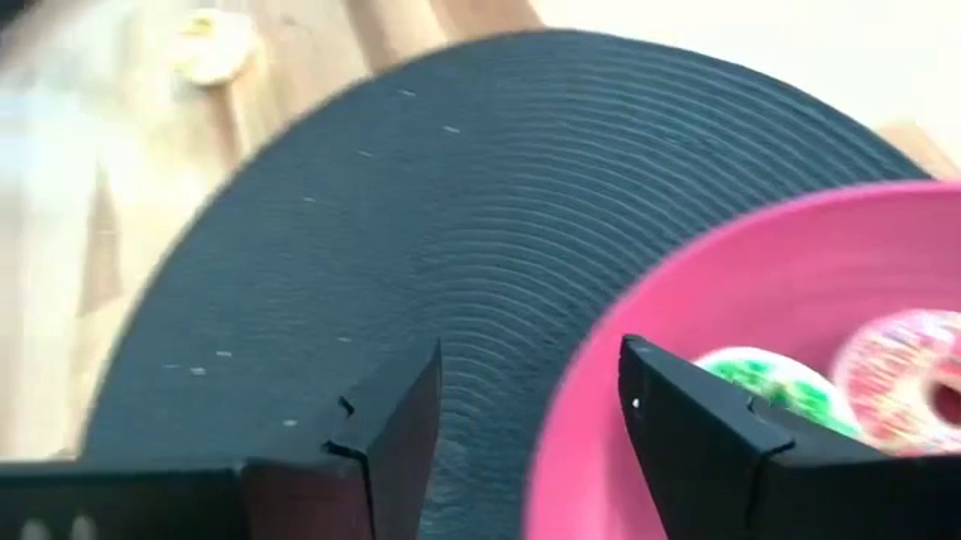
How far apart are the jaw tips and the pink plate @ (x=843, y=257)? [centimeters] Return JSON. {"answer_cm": 9.2}
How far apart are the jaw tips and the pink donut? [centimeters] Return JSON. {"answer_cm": 8.9}
